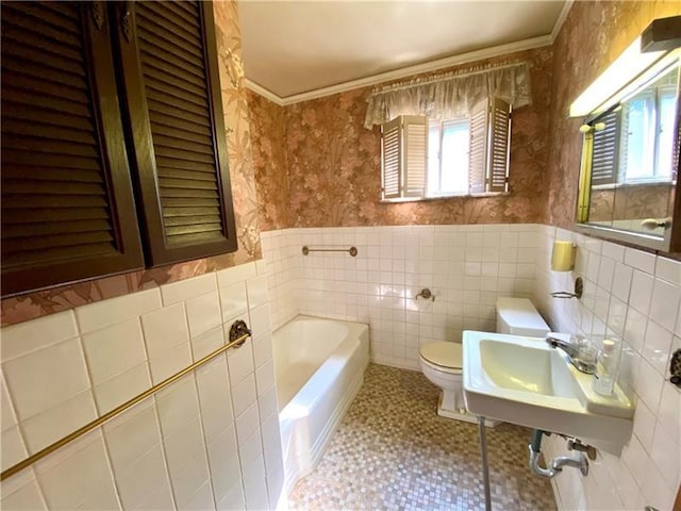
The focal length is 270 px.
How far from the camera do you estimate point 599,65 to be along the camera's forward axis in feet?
3.71

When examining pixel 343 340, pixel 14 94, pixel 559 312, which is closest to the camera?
pixel 14 94

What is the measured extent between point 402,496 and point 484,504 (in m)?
0.40

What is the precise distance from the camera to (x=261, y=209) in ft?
7.70

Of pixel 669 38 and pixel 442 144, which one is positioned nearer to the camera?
pixel 669 38

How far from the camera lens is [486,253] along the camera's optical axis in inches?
83.2

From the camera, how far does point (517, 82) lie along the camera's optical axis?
6.03ft

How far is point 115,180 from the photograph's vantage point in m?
0.59

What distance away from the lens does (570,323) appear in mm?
1329

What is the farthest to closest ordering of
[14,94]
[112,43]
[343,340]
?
1. [343,340]
2. [112,43]
3. [14,94]

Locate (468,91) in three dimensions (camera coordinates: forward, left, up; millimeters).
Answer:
(1958, -919, 1178)

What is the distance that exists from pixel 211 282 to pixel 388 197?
1737mm

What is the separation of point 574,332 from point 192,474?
5.35ft

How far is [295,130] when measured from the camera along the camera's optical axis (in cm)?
255

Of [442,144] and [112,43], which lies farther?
[442,144]

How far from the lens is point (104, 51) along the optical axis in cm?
57

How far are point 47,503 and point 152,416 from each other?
212 mm

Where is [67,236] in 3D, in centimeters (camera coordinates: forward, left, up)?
(53, 53, 4)

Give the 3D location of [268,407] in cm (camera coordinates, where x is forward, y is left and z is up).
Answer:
(114, 30, -63)

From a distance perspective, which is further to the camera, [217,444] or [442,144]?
[442,144]

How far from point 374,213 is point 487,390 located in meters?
1.69

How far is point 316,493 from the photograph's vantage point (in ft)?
4.76

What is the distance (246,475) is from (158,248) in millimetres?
914
